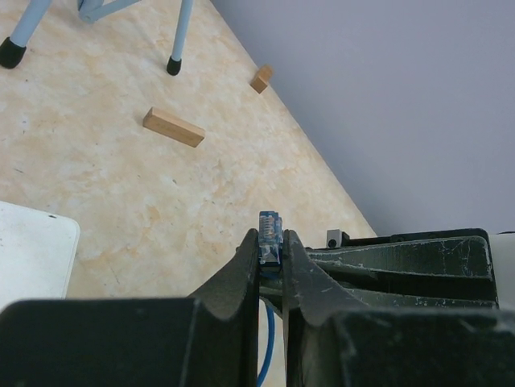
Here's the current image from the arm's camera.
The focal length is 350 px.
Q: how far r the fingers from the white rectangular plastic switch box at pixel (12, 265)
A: Something like 211 millimetres.
